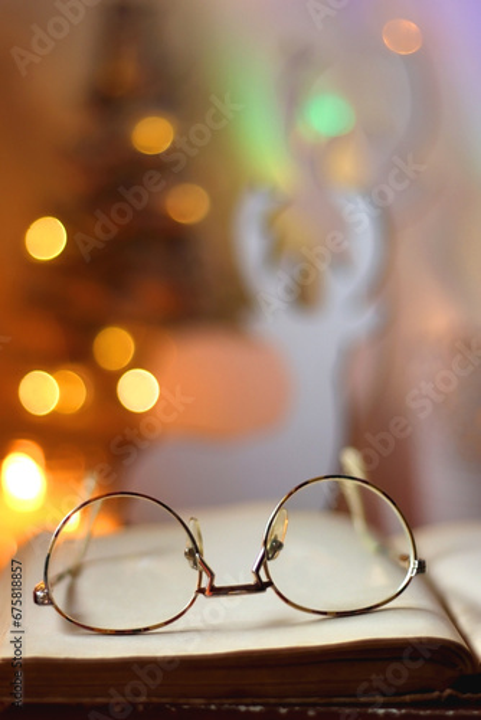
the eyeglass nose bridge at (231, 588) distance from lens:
39.9 centimeters
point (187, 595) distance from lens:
40.2 centimeters
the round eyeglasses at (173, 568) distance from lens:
42.1 centimeters
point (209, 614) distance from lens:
40.0 centimeters
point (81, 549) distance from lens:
44.2 centimeters
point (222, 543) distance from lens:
45.5 centimeters
